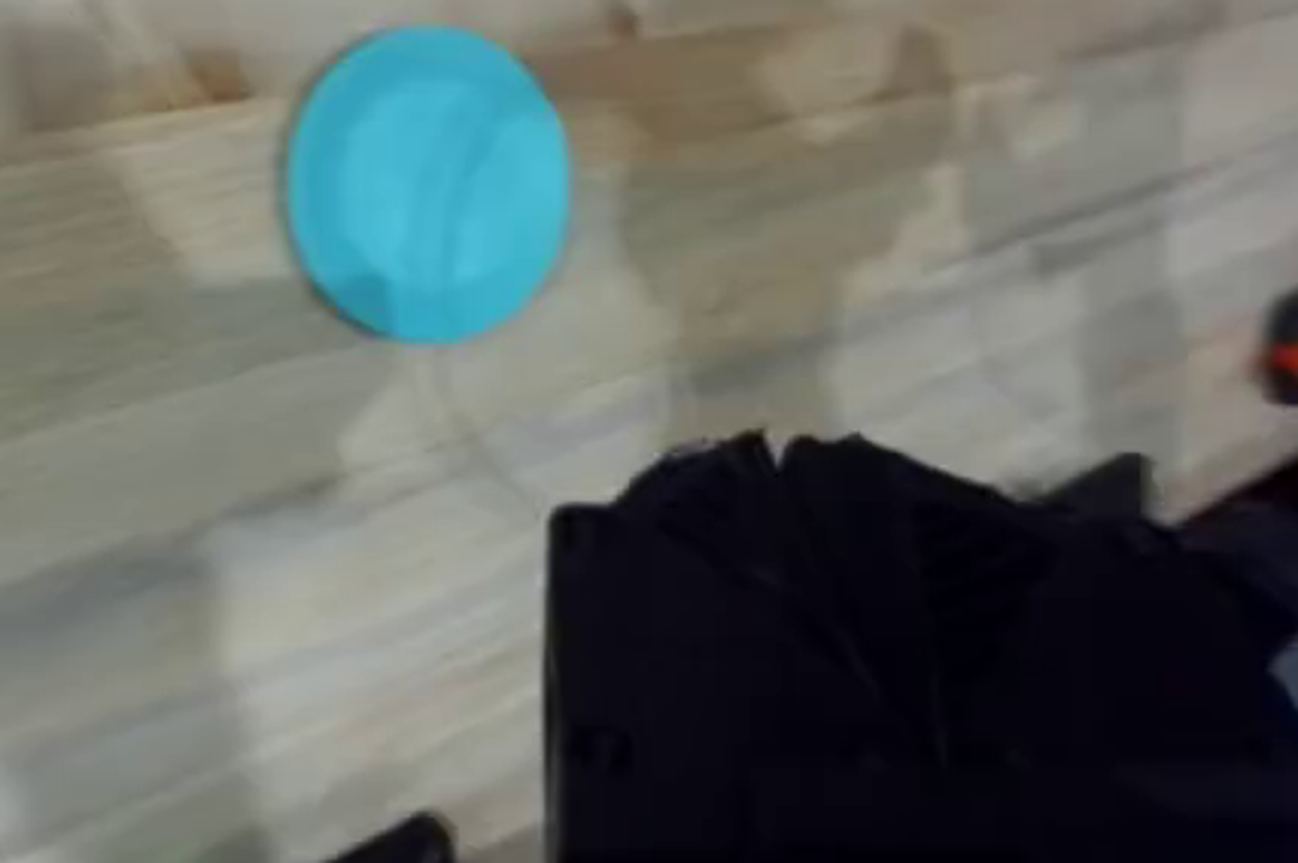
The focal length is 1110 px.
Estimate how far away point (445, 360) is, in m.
0.430
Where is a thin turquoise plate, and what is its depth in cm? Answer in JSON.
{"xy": [427, 150], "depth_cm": 40.9}
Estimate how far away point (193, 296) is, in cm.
37.6
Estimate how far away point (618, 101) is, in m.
0.455
